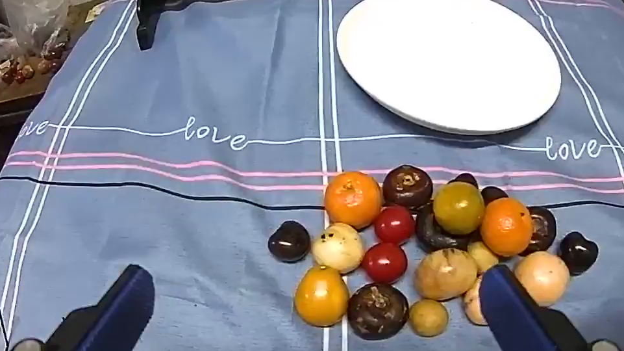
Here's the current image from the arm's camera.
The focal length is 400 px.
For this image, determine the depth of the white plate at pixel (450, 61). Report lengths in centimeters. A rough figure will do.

43 cm from the camera.

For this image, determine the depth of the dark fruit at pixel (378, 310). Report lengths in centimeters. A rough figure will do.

26 cm from the camera.

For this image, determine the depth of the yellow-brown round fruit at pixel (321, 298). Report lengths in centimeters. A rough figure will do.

26 cm from the camera.

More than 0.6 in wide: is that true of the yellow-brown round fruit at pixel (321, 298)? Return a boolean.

True

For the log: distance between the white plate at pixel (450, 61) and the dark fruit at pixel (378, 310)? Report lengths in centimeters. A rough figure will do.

30 cm or so.

